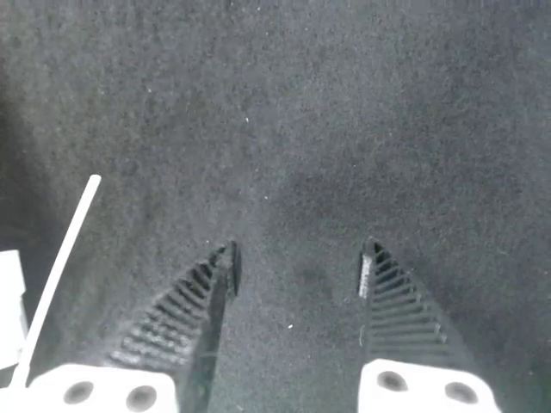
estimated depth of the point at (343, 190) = 149 mm
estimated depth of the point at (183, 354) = 85 mm
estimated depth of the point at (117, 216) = 154 mm
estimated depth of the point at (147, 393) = 75 mm
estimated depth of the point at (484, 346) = 149 mm
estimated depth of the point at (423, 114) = 146 mm
